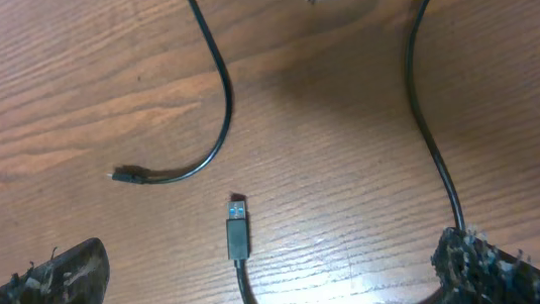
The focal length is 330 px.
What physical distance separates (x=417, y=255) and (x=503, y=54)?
0.134 metres

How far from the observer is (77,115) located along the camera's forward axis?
0.266 meters

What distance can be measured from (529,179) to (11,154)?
0.390 meters

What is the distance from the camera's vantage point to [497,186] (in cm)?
19.9

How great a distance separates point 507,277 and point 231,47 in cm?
21.3

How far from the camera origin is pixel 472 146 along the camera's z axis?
203mm

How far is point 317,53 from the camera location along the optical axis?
22.6 centimetres

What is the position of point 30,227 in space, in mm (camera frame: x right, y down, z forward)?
(-204, 64, 272)

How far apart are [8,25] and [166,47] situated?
6.41 inches

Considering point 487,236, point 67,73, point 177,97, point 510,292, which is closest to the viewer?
point 510,292

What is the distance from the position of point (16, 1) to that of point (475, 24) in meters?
0.369

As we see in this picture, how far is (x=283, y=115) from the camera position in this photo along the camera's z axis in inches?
9.01

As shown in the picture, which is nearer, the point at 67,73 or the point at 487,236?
the point at 487,236

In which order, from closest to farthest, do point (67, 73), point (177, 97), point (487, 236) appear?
point (487, 236) → point (177, 97) → point (67, 73)

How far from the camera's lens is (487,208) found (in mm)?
200

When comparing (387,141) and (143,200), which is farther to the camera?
(143,200)

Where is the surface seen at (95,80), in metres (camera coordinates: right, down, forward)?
(-0.144, -0.059, 0.264)

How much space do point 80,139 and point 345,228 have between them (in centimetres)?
22.0

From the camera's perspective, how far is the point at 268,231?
22.8 centimetres

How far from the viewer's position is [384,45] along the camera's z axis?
21.6 centimetres

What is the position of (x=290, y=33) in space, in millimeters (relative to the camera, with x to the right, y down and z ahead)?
(14, -83, 230)

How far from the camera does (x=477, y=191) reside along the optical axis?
0.201m

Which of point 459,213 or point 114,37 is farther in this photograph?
point 114,37
